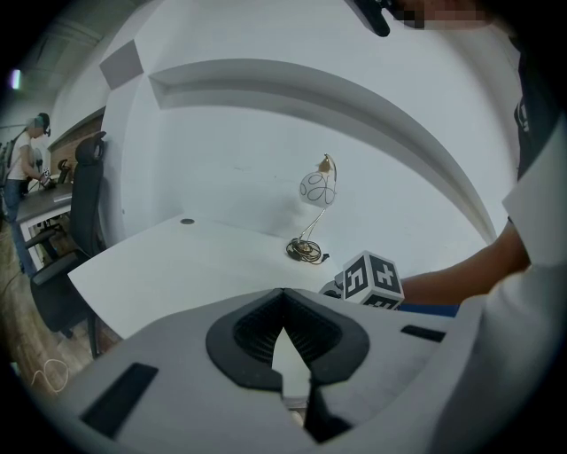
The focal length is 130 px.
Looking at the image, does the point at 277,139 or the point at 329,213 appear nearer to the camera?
the point at 277,139

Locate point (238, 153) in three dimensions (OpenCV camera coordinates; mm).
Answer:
(-212, -339, 573)

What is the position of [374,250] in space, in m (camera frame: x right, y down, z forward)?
(0.552, 0.155, 0.713)

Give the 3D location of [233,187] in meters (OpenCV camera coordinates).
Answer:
(-0.248, -0.187, 0.627)

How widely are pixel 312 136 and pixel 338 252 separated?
616 mm

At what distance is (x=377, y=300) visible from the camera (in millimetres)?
130

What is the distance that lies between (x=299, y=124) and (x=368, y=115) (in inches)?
14.15

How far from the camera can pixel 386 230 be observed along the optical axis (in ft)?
2.201

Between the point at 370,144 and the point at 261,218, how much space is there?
26.23 inches

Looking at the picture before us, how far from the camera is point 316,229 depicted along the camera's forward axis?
68.2 centimetres

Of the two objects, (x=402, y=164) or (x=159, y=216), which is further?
(x=159, y=216)

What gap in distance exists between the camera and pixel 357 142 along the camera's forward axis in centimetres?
53.0

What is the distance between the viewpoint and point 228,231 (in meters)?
0.617

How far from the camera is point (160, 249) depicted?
0.356 metres

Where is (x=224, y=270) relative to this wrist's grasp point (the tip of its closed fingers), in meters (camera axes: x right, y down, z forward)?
(-0.186, 0.086, 0.264)

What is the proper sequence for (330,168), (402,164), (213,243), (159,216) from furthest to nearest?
(159,216), (402,164), (213,243), (330,168)

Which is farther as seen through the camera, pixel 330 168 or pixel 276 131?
pixel 276 131

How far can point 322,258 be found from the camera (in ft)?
1.931

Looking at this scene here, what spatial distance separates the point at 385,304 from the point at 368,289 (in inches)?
1.74

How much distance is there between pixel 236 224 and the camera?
690 millimetres

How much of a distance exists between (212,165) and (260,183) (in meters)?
0.270

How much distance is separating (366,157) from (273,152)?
17.79 inches

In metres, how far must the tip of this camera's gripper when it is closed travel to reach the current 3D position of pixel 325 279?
0.398

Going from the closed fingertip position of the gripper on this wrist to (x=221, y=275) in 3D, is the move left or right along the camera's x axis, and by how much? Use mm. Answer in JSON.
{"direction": "left", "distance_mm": 188}

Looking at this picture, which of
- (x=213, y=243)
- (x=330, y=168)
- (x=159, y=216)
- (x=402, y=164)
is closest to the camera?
(x=330, y=168)

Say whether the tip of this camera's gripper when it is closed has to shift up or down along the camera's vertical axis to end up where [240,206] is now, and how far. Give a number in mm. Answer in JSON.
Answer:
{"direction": "up", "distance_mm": 150}

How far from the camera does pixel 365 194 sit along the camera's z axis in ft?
2.007
